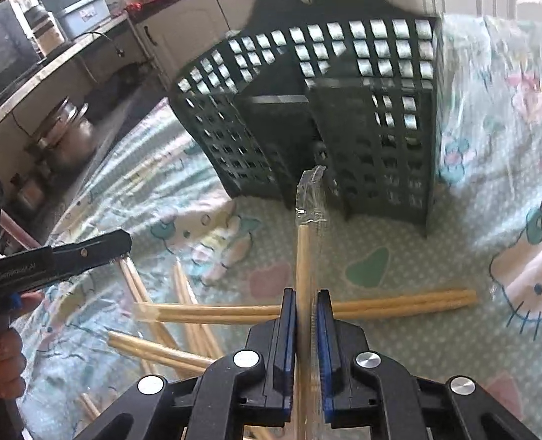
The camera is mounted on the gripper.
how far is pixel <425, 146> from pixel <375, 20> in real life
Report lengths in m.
About 0.10 metres, straight-line.

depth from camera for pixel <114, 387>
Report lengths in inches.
Close to 8 inches.

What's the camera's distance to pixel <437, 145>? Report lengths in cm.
Somewhere near 15 centimetres.

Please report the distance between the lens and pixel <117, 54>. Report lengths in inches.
Looks like 51 inches.

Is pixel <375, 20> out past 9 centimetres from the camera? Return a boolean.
True

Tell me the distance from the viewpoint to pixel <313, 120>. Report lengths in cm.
About 18 centimetres from the camera.

